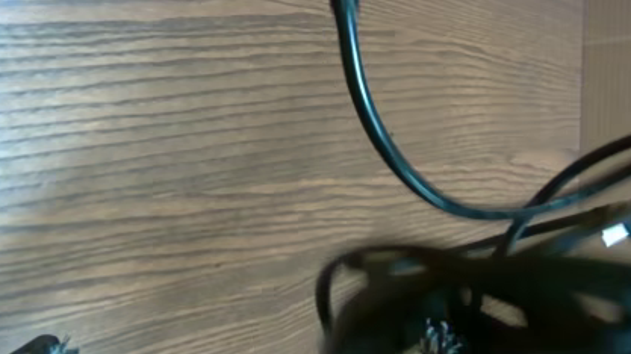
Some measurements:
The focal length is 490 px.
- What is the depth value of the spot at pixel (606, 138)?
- about 78.9 centimeters
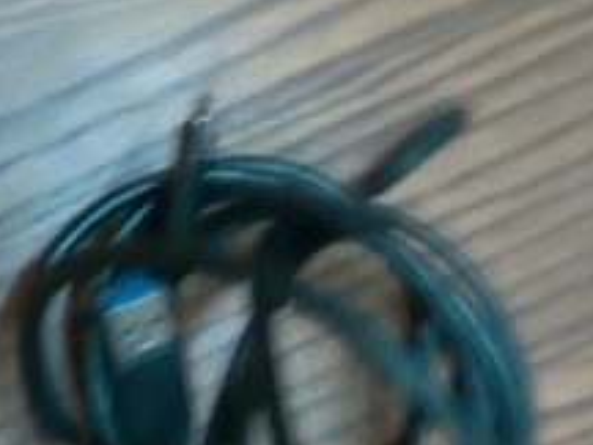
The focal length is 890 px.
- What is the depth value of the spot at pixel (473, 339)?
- about 19.8 centimeters
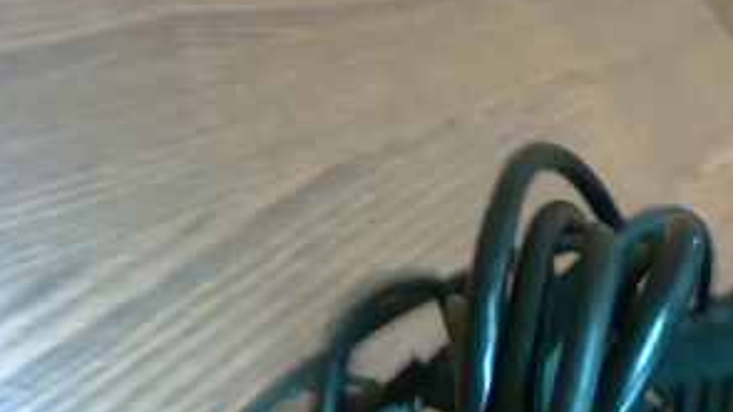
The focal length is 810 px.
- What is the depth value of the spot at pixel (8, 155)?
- about 36.1 centimeters
